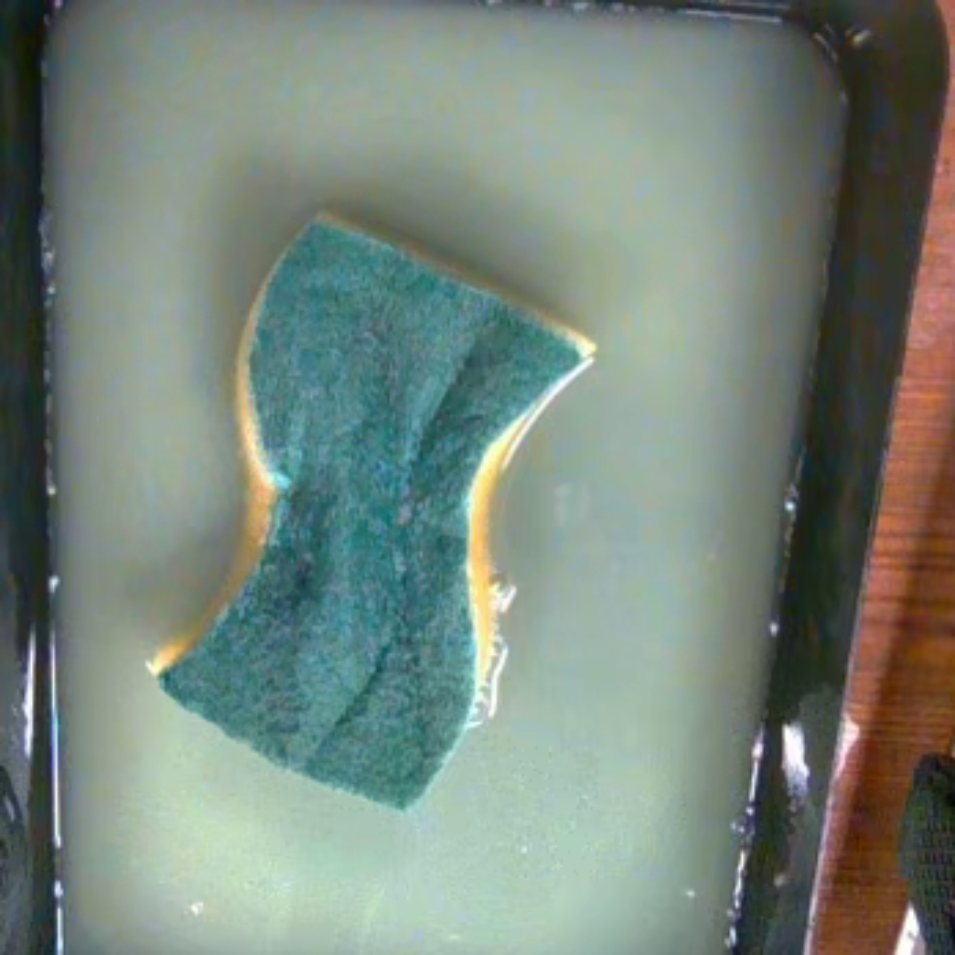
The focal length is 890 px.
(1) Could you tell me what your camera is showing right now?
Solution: I'm looking down at a green scouring sponge with a yellow underside in a dark container of murky, pale liquid, with a reddish-brown wooden surface showing on the right.
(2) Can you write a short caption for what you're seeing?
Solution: A green and yellow scrub sponge sits in cloudy liquid inside a black tray.
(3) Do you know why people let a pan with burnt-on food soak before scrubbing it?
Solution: Soaking softens the stuck-on food so it comes off with less scrubbing.
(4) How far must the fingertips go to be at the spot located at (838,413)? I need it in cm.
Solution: 14.6 cm.
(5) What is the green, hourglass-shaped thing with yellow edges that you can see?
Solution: A scouring sponge
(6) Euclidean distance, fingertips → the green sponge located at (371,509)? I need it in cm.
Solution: 10.5 cm.
